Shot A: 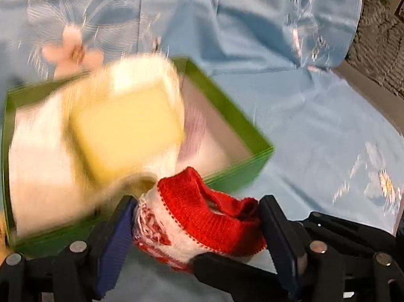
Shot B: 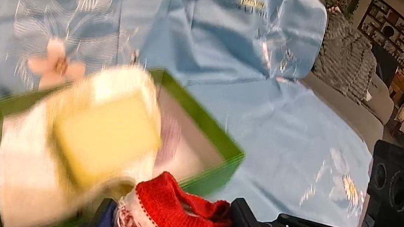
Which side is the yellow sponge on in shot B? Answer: Left
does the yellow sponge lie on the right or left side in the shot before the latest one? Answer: Left
